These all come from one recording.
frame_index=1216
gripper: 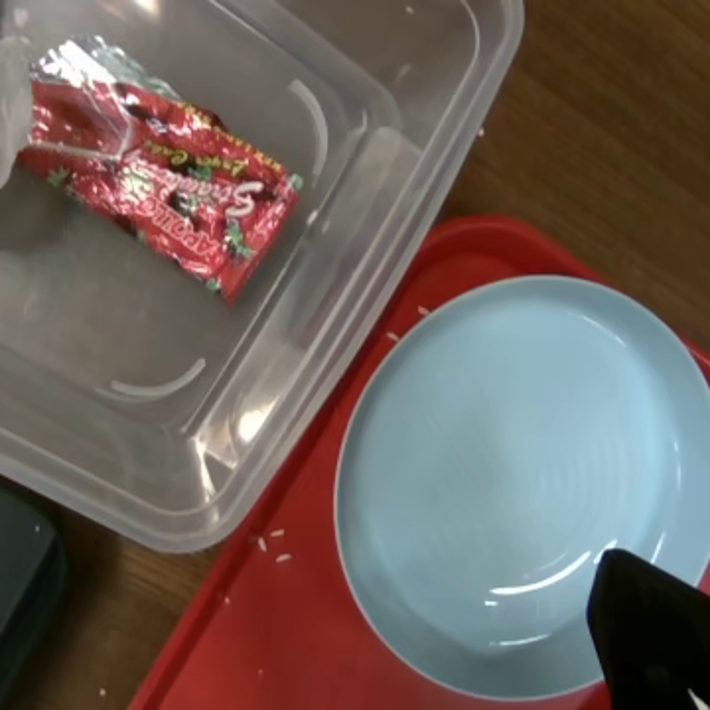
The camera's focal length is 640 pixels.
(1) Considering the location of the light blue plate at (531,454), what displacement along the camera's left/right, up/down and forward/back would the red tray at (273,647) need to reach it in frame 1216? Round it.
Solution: right 12 centimetres, up 8 centimetres, forward 2 centimetres
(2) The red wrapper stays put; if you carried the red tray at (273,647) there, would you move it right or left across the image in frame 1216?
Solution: left
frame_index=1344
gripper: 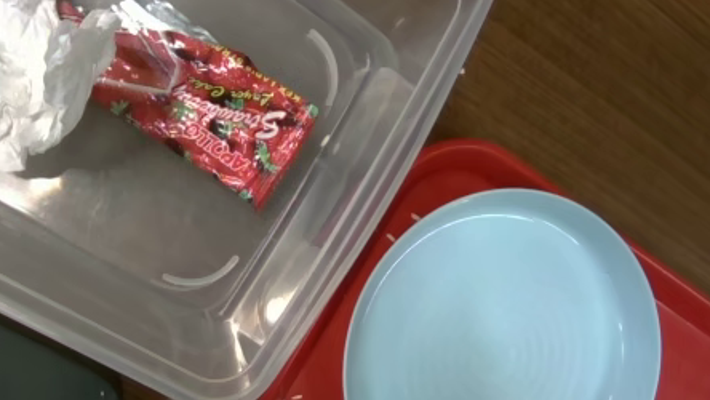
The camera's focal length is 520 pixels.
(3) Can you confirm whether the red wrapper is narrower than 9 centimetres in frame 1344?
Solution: yes
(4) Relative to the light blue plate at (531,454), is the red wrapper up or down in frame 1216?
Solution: up
